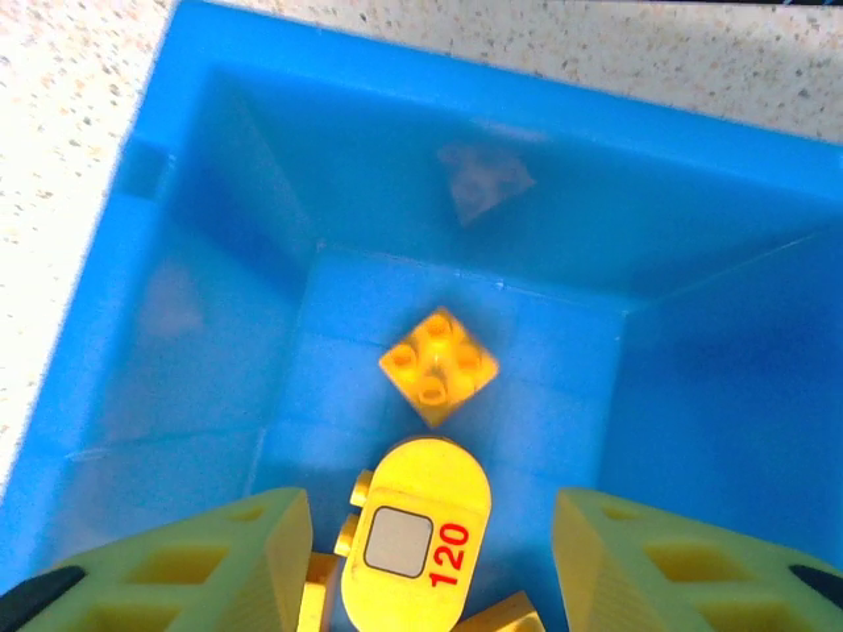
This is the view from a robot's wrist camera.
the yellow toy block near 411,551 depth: 6 in
